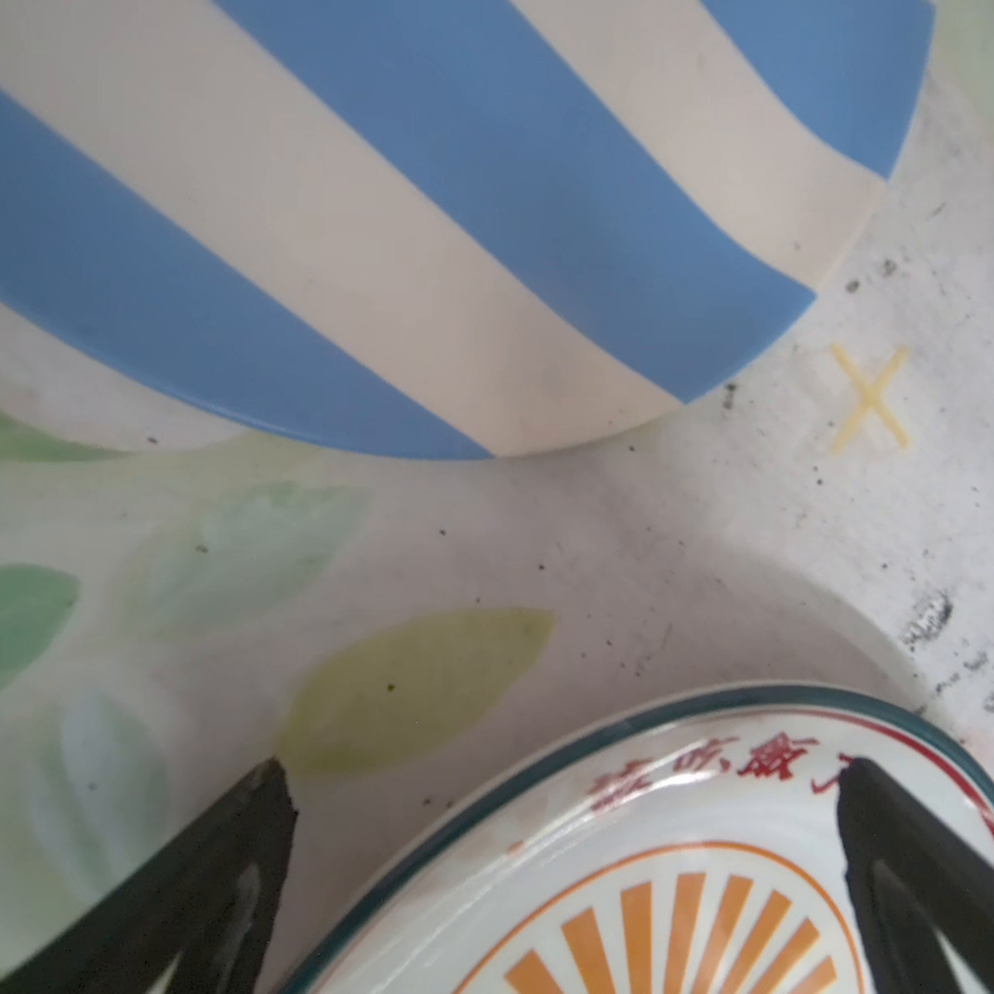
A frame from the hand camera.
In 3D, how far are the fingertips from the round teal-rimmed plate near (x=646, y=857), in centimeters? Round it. 4 centimeters.
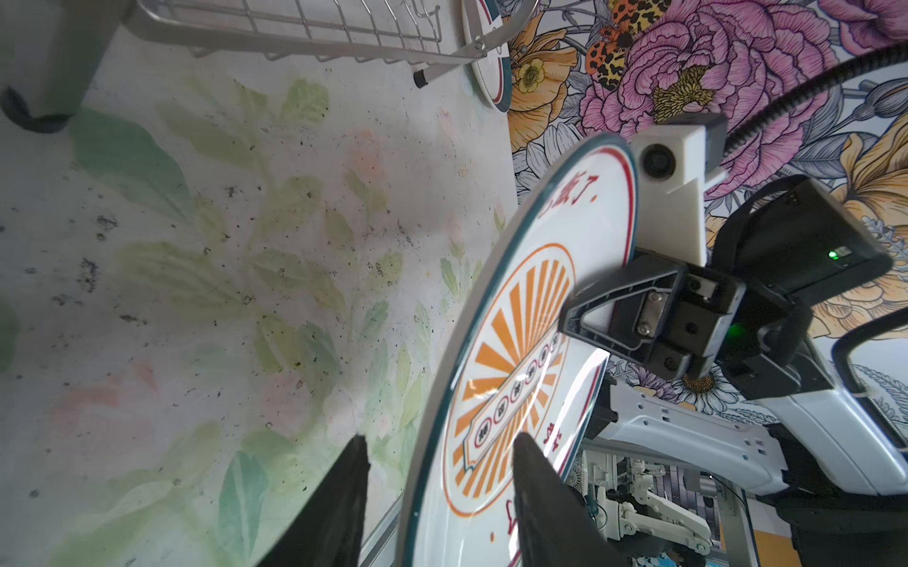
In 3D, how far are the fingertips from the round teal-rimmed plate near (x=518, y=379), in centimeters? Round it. 6 centimeters.
